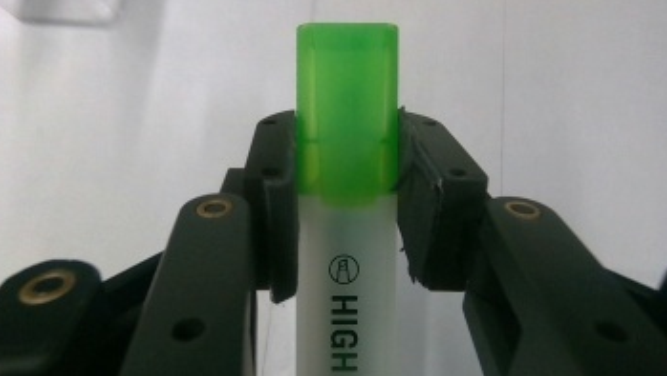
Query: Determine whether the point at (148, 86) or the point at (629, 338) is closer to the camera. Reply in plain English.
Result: the point at (629, 338)
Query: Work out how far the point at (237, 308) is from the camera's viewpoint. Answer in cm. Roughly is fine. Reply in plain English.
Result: 6 cm from the camera.
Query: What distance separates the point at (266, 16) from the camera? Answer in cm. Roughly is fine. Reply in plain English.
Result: Somewhere near 21 cm.
